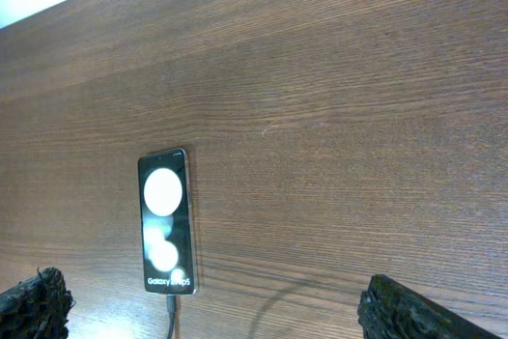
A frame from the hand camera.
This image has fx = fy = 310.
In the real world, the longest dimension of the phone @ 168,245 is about 0.163 m.
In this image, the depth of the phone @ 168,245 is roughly 0.361 m.
